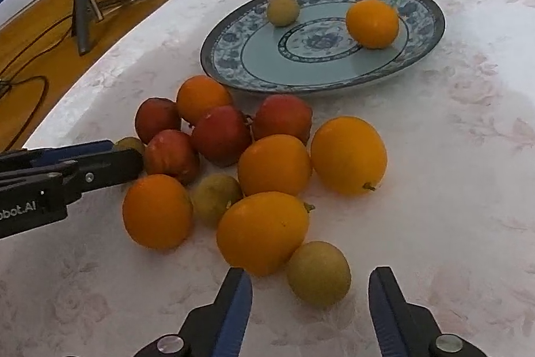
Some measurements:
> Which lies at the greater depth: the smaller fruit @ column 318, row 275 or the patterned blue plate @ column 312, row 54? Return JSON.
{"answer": "patterned blue plate"}
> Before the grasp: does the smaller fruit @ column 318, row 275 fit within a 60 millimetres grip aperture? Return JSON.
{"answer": true}
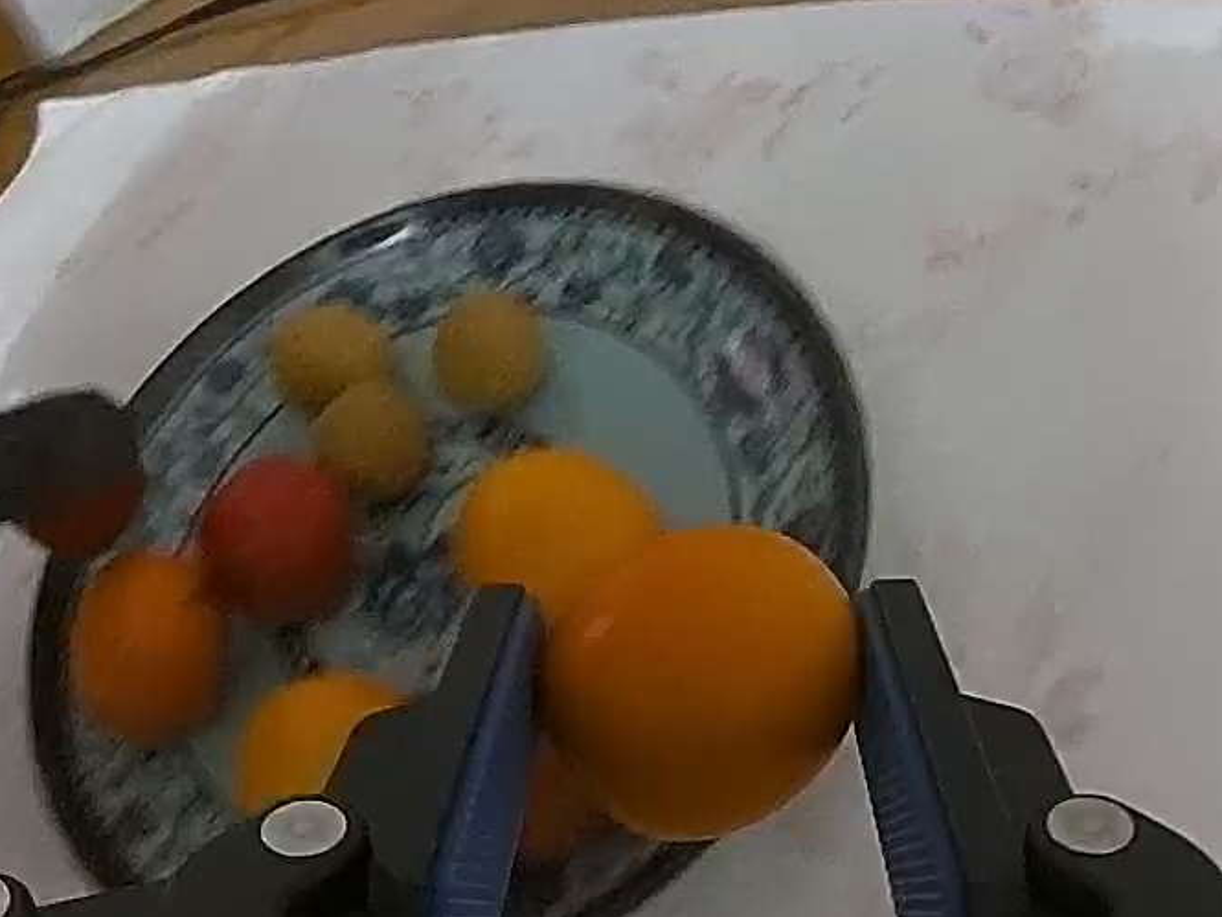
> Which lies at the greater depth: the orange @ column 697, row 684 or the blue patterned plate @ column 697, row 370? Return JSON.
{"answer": "blue patterned plate"}
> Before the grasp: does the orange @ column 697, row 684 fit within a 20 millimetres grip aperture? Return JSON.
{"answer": false}
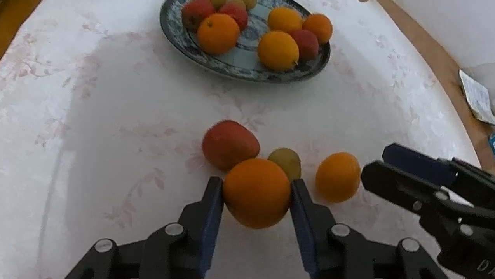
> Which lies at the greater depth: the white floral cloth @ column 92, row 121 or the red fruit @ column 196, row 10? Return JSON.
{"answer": "red fruit"}
